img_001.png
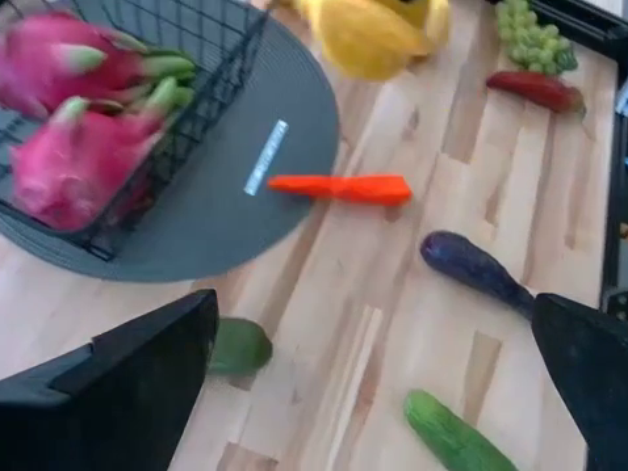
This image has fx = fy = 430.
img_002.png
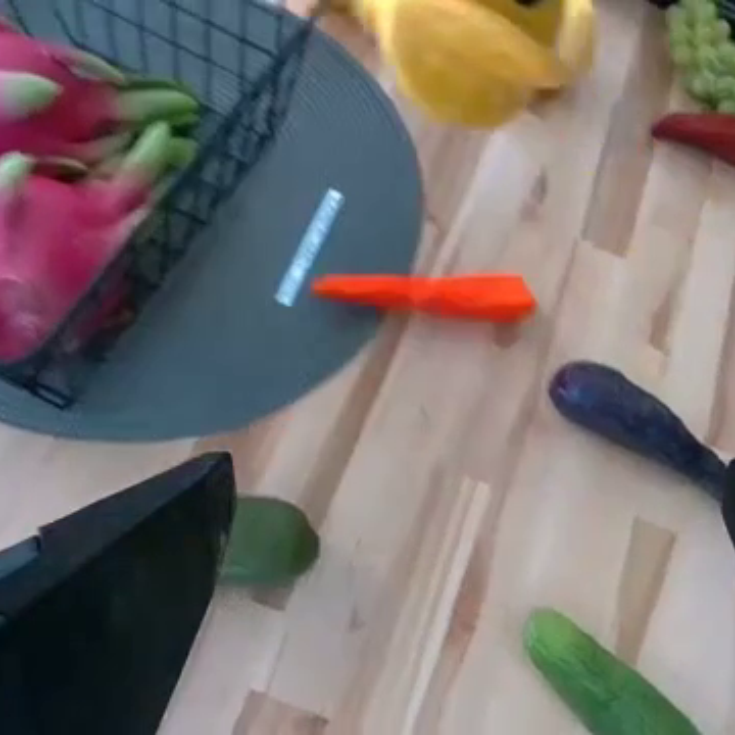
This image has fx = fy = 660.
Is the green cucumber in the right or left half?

Right.

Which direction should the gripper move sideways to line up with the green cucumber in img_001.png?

Right.

